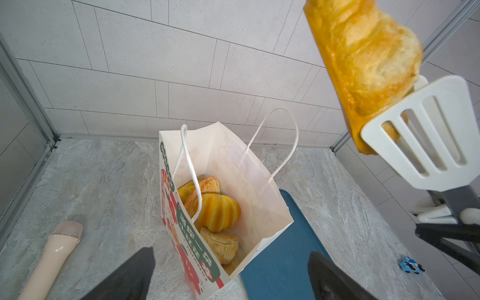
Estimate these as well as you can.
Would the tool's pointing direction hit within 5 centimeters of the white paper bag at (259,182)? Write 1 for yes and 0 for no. 0
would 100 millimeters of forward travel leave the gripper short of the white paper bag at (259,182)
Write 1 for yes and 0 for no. 1
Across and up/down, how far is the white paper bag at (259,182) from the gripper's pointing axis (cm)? right: 5.0 centimeters, down: 7.2 centimeters
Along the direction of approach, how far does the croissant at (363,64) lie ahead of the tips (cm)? 4.8 centimeters
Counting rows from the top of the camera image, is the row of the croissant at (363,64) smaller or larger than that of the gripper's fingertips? smaller
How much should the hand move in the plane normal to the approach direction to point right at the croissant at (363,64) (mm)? right: 79 millimeters, up: 90 millimeters
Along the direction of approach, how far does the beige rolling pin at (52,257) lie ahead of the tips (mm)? 141 millimeters
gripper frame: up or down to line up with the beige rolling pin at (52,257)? down
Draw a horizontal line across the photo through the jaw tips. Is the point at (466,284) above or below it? below
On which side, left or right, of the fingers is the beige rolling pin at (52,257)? left
